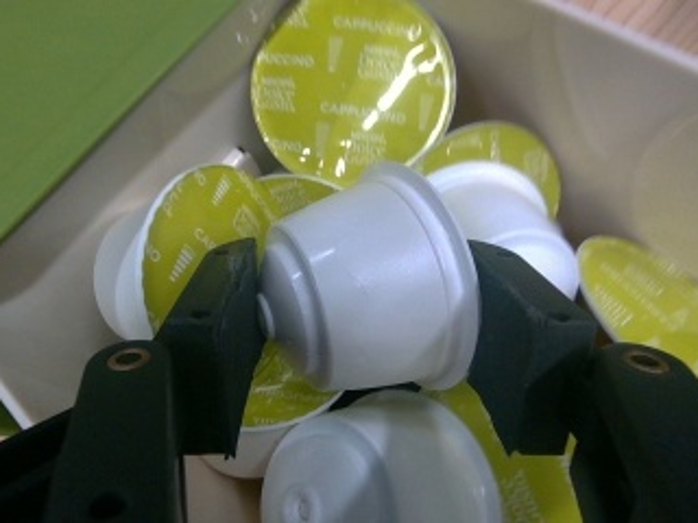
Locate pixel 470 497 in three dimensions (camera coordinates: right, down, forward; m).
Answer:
(0.024, 0.048, 0.098)

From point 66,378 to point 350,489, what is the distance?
69 mm

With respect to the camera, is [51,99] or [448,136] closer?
[51,99]

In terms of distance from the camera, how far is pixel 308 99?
122 millimetres

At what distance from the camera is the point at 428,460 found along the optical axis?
0.097m

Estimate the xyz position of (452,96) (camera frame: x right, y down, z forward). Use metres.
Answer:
(0.026, -0.043, 0.124)

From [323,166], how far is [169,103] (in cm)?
4.1

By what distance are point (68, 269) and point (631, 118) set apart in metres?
0.134

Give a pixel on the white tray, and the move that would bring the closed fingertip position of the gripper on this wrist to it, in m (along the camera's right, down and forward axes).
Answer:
[552,99], offset (0.049, -0.047, 0.008)

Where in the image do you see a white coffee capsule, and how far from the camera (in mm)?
(365, 290), 82 mm

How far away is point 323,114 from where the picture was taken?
123mm

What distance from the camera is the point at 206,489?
0.113m

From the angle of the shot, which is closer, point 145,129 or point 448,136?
point 145,129

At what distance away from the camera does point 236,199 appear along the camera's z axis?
0.111 m

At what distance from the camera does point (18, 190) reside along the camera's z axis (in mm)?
84

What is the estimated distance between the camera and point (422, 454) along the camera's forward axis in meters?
0.097

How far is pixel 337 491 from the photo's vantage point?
89 mm

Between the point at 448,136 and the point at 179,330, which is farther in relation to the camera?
the point at 448,136
